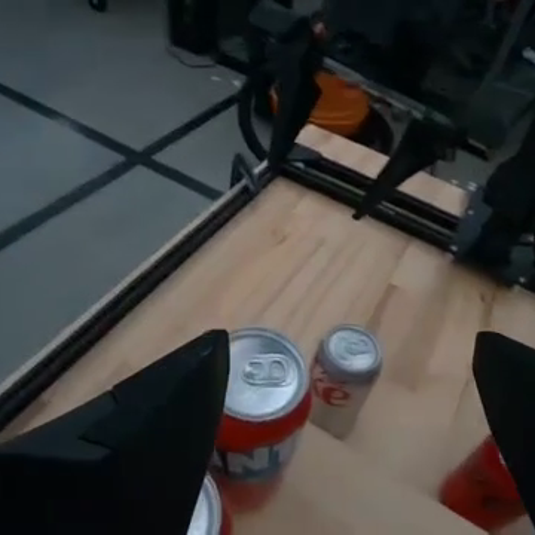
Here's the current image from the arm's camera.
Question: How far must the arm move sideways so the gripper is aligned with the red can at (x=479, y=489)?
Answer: Lining my fingers up with the red can at (x=479, y=489) takes a sideways move of 13.4 cm right.

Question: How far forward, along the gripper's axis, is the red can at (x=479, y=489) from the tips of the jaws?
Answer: The axial distance from the jaws to the red can at (x=479, y=489) is 22.9 cm.

